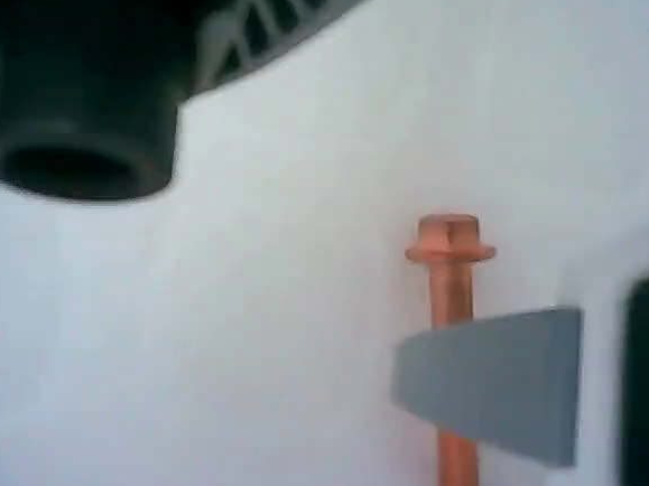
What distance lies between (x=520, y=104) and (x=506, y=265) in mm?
82

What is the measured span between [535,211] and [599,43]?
0.299 feet

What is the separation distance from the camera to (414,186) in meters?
0.257

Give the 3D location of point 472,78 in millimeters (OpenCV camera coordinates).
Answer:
(75, -84, 257)

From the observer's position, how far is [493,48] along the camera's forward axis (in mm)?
258

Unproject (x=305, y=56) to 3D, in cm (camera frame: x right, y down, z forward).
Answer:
(-1.0, -9.7, 26.3)

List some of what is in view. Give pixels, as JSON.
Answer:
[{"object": "black sleeve", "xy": [70, 94]}]

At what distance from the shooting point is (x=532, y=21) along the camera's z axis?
25.7cm

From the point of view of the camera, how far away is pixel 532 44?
10.10 inches

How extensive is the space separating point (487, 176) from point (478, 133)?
0.022 m

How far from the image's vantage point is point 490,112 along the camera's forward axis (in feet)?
0.841

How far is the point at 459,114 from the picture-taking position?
257mm

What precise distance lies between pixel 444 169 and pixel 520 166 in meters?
0.038

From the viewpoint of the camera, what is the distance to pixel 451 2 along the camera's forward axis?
0.852 feet

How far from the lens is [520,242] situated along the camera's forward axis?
25.3cm
